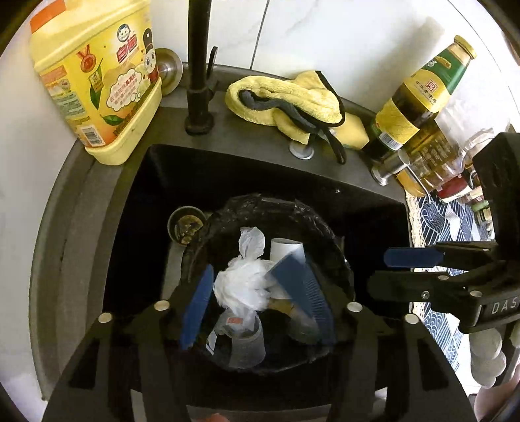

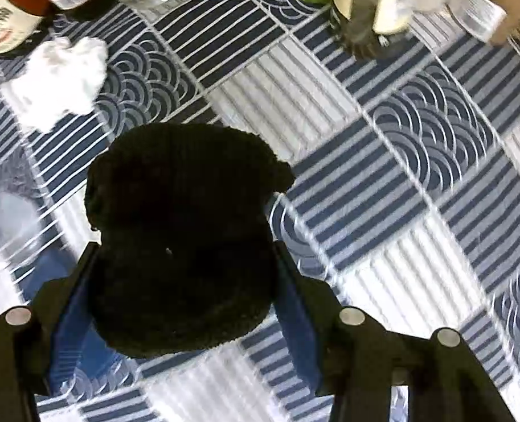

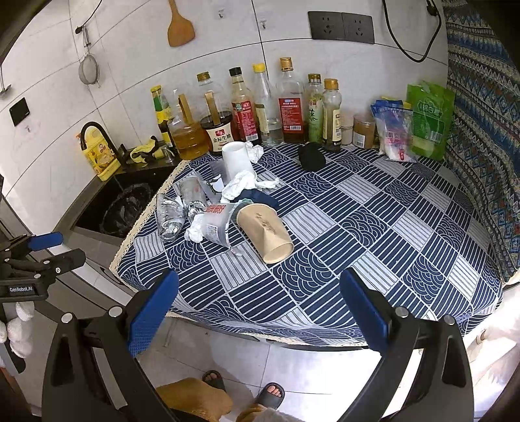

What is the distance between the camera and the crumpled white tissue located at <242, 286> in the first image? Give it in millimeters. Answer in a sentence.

The image puts the crumpled white tissue located at <242, 286> in the first image at a depth of 276 millimeters.

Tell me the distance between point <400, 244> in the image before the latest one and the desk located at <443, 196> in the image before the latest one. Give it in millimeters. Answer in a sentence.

The real-world distance between point <400, 244> in the image before the latest one and the desk located at <443, 196> in the image before the latest one is approximately 41 millimeters.

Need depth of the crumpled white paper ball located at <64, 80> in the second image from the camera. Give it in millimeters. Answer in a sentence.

The image puts the crumpled white paper ball located at <64, 80> in the second image at a depth of 207 millimeters.

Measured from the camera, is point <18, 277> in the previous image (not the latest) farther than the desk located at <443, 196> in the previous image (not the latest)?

Yes.

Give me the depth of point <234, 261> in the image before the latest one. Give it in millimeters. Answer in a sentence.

The estimated depth of point <234, 261> in the image before the latest one from the camera is 95 millimeters.

